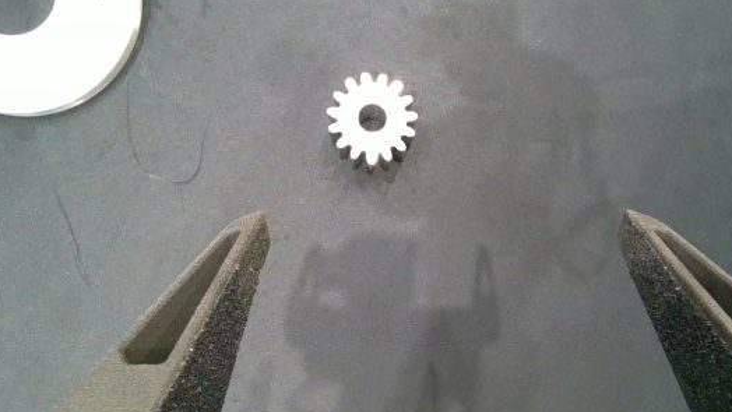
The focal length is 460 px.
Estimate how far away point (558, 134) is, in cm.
28.9
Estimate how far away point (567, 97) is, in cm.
28.9
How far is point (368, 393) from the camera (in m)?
0.283
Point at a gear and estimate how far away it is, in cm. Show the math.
Pixel: (372, 129)
Opposite edges: (342, 152), (403, 84)
Apparent size = √((403 - 342)² + (152 - 84)²) = 91 px
Real size ≈ 5.1 cm
Depth = focal length · real size / apparent size = 460 · 5.1 / 91 = 25.8 cm
